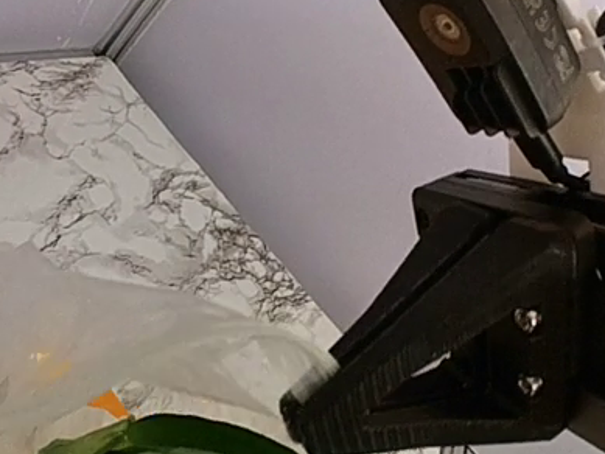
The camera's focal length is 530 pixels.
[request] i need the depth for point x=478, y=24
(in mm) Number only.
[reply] 106
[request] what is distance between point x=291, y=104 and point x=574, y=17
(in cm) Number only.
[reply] 54.5
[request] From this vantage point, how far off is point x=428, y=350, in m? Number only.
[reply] 0.121
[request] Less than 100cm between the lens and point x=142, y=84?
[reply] Yes.
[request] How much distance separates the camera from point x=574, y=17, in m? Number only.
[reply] 0.108
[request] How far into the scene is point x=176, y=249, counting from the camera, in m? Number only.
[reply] 0.530
